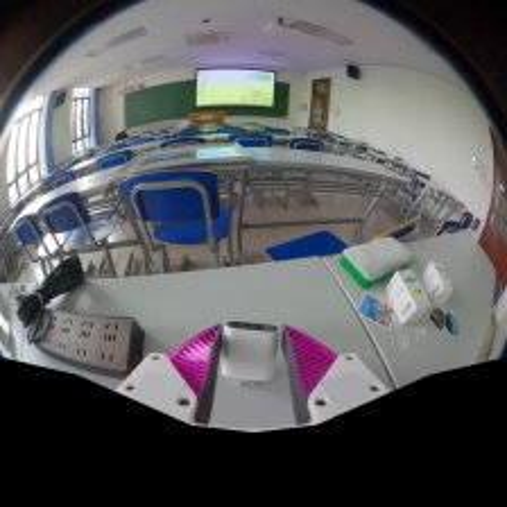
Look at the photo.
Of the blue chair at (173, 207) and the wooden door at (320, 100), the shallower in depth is the blue chair.
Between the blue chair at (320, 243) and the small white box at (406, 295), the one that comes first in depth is the small white box.
